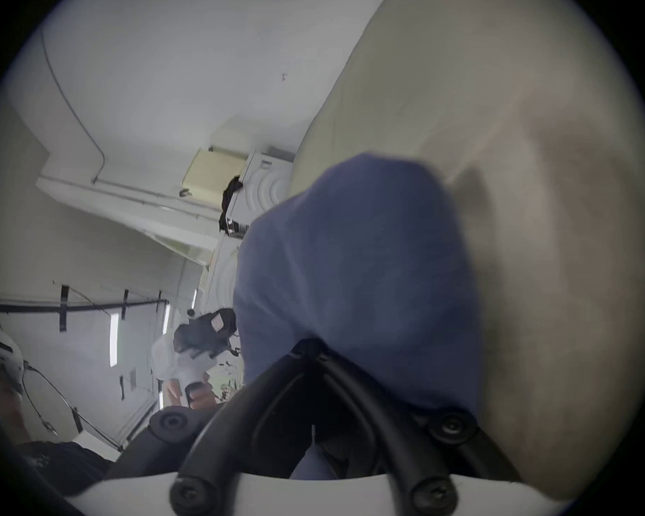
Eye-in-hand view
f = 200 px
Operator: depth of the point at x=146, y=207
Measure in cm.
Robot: 167.2 cm
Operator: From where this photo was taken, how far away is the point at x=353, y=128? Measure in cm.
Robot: 22.5 cm
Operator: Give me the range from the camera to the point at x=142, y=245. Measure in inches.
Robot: 134.9 in
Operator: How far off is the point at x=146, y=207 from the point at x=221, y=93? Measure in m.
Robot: 1.654 m
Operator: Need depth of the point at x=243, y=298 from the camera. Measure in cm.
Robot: 11.7 cm
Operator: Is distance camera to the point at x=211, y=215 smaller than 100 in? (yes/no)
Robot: Yes
